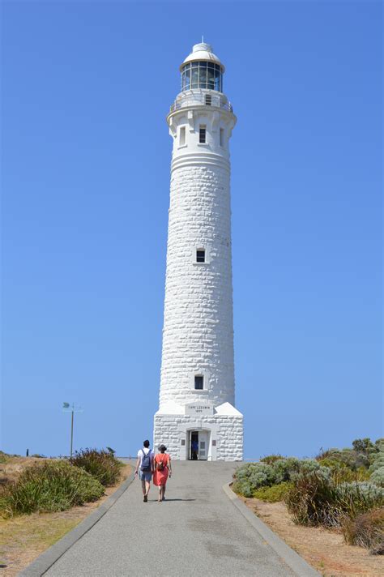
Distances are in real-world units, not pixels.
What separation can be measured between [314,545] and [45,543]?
4846 millimetres

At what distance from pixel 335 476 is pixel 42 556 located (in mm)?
11371

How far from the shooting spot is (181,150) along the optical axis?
3762 cm

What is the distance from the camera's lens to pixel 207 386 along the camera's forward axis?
34.6 meters

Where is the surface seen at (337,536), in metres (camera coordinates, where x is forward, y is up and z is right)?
(13.85, -4.87, 2.85)

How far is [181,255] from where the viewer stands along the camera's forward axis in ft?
117

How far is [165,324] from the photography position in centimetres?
3612

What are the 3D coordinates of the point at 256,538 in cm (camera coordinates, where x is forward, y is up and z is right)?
(1316, -466, 120)

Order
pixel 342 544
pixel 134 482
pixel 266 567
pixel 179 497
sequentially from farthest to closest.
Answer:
pixel 134 482
pixel 179 497
pixel 342 544
pixel 266 567

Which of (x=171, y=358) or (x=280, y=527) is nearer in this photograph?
(x=280, y=527)

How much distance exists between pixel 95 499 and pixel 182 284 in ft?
60.0

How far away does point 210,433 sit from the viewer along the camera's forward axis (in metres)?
34.3

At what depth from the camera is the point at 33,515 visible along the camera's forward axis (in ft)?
50.9

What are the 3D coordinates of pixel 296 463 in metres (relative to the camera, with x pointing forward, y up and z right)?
(21.36, -5.28, 3.15)

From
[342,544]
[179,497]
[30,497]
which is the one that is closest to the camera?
[342,544]

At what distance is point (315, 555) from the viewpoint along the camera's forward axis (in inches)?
475

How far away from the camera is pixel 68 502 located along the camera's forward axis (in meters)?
16.4

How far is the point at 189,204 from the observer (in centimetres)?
3619

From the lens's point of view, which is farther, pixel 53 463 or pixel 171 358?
pixel 171 358

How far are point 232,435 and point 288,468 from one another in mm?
12926

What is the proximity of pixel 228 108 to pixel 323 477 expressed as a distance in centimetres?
2559

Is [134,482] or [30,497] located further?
[134,482]

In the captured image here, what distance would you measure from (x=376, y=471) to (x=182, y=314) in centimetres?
1693
